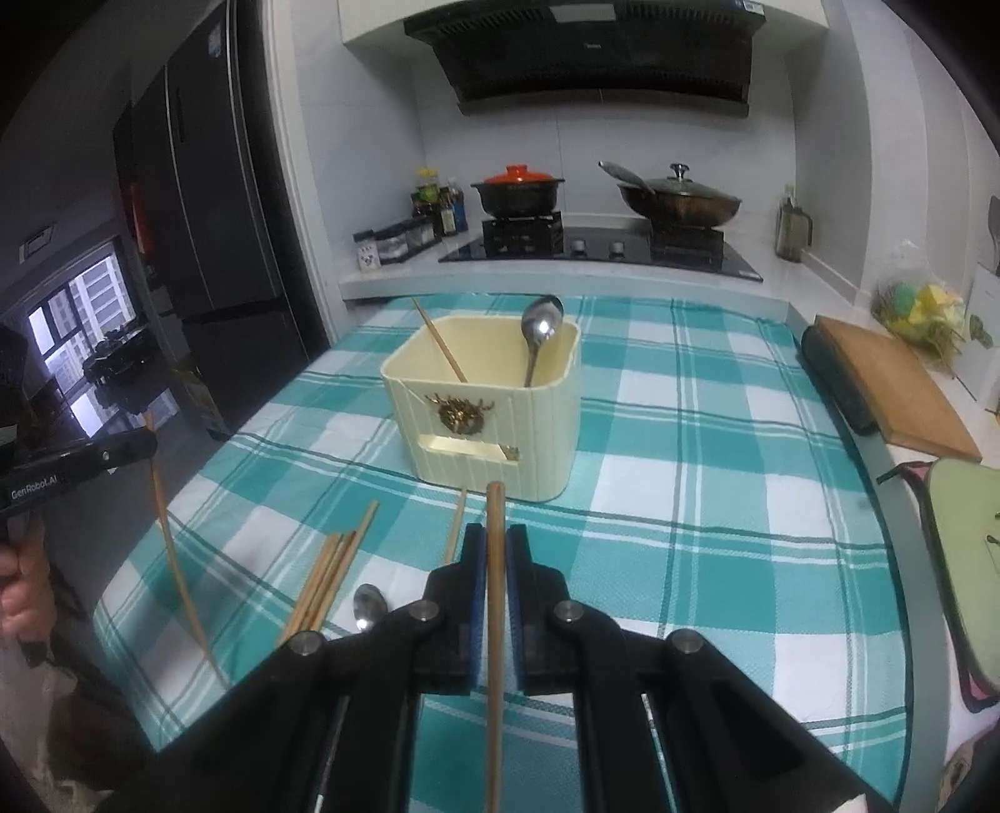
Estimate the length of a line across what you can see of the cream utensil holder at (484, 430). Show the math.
Actual size ≈ 17.6 cm
Edges: (475, 490), (484, 315)
Size in the image = √((484 − 475)² + (490 − 315)²) = 175 px
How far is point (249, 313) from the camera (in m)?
0.973
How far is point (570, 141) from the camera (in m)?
0.925
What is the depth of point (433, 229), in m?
1.053
